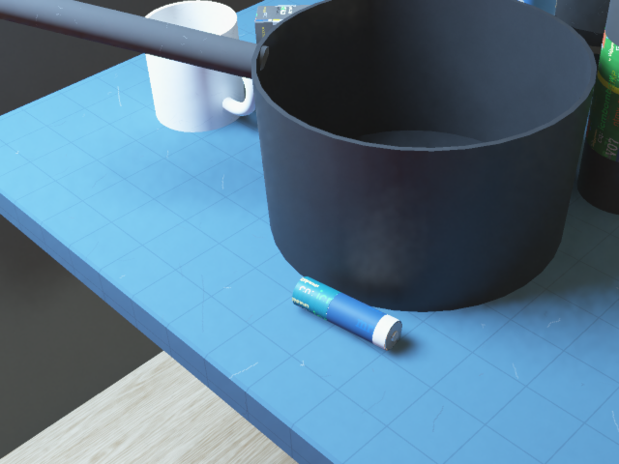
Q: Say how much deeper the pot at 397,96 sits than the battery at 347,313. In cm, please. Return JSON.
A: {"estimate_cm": 14.9}
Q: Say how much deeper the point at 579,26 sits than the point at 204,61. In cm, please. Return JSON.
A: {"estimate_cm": 16.9}
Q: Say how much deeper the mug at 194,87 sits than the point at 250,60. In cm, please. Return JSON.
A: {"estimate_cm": 12.0}
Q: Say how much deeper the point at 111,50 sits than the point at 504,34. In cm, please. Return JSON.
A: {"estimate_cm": 47.5}
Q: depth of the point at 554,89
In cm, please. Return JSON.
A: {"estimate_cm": 56.9}
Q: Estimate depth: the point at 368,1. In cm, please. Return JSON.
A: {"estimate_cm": 59.8}
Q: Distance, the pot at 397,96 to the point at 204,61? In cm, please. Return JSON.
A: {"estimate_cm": 16.5}
